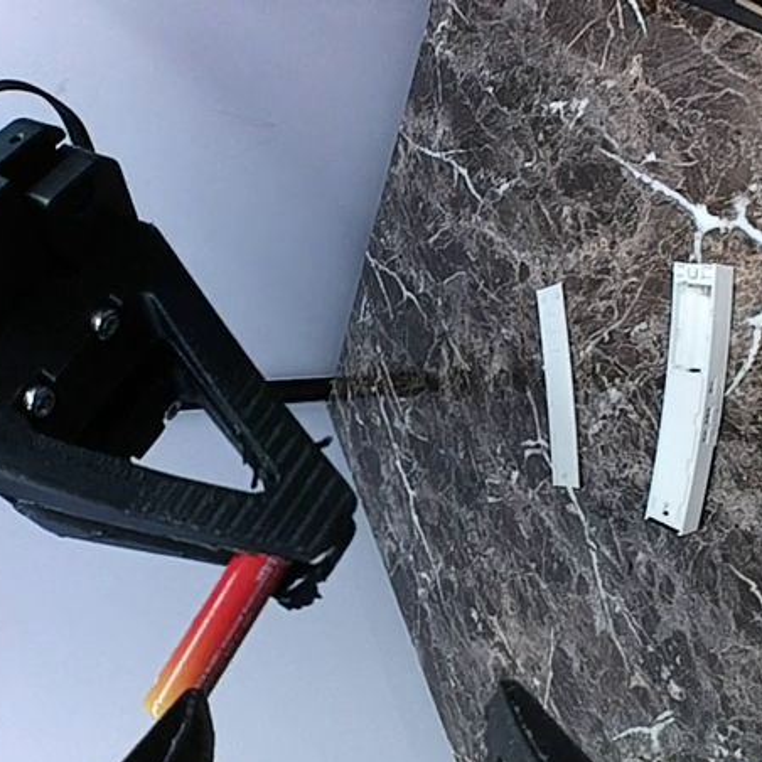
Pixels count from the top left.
How far does the camera sit from the strip near (702, 302)? 0.264 metres.
Is the strip near (702, 302) leftward or rightward of the gripper? Right.
My hand camera: how far up or down to the strip near (702, 302) from my aim? Up by 0.031 metres.
